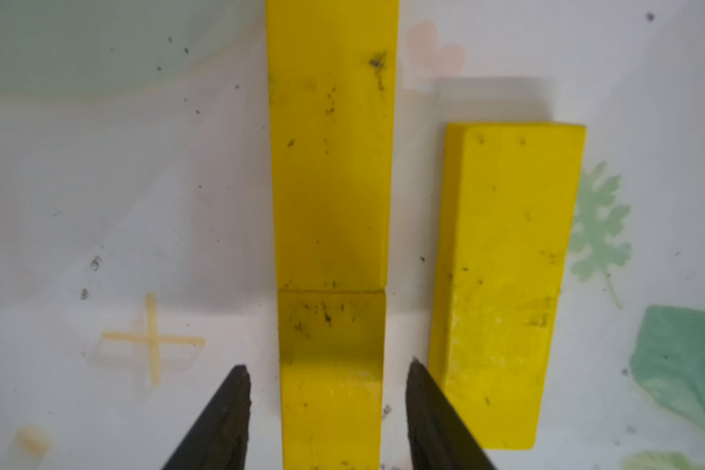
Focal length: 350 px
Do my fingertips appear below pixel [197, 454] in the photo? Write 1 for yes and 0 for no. 0
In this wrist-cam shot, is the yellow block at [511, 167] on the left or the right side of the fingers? right
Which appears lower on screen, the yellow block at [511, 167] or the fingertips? the fingertips
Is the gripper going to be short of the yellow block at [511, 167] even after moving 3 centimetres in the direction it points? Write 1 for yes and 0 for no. 0
